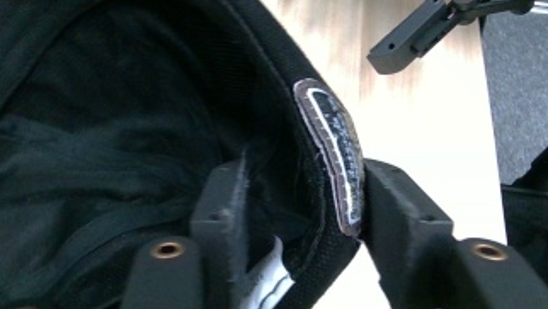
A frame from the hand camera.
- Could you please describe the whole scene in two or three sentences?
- A dark gripper has its two fingers on either side of the edge of a black fabric item, which has a white-bordered patch and a white piece of material showing near the bottom. The item rests on a light wooden surface. Another dark mechanical part is visible at the upper right, with a grey speckled surface beyond.
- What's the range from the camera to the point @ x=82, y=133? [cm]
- 18.2cm
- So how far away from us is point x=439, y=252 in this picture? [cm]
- 7.3cm
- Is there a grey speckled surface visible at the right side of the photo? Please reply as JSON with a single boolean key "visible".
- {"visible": true}
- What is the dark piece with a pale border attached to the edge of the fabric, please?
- A patch
